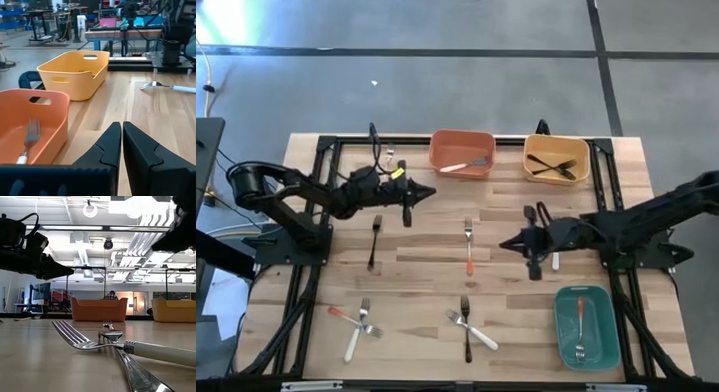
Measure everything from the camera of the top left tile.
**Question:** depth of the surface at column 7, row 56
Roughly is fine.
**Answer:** 174 inches

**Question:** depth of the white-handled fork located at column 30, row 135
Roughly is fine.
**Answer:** 12 inches

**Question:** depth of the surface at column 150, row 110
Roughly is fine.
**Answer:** 15 inches

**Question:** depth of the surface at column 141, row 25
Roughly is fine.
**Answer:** 65 inches

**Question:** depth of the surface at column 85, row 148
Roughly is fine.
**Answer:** 12 inches

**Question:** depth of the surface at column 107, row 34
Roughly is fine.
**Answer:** 61 inches

